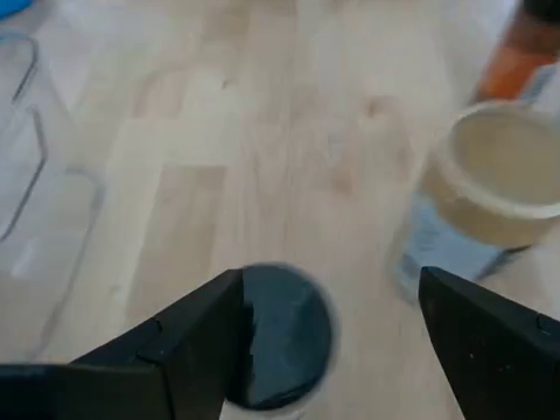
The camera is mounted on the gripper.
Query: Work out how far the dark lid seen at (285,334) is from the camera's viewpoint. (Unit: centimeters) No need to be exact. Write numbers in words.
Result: Eleven centimetres.
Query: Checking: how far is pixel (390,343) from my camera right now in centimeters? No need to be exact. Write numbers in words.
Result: Twenty-one centimetres.
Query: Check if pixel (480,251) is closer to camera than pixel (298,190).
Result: Yep.
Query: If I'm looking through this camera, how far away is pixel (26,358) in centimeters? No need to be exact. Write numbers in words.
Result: Twenty-two centimetres.
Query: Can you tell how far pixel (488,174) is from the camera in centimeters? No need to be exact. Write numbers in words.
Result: Sixteen centimetres.
